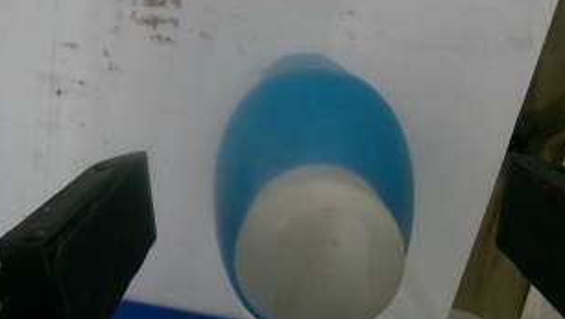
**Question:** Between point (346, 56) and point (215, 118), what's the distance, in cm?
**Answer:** Straight line: 9 centimetres.

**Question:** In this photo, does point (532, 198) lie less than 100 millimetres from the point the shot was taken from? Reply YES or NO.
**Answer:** YES.

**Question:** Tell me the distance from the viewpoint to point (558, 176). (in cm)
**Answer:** Looks like 8 centimetres.

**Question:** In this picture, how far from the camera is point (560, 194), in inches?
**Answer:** 3 inches.

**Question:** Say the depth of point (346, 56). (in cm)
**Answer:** 25 centimetres.

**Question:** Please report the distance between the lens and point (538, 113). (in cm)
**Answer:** The depth is 36 centimetres.

